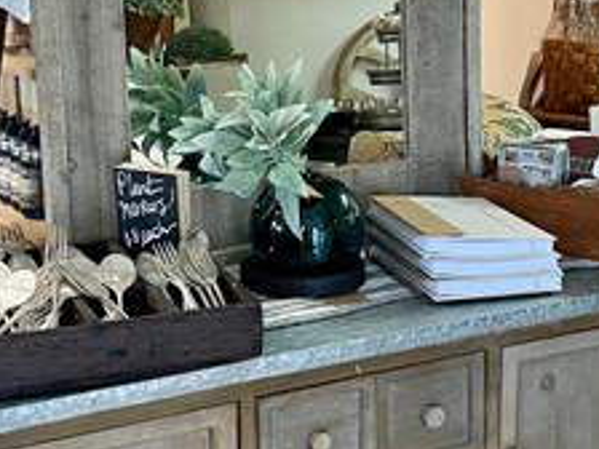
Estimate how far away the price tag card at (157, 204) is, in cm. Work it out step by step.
Edges: (135, 165), (135, 257)
Actual span ~ 12.2 cm
Span in the image = 257 - 165 = 92 px
Focal length ~ 1290 px
Depth = focal length * actual span / span in the image = 1290 * 12.2 / 92 = 171.1 cm
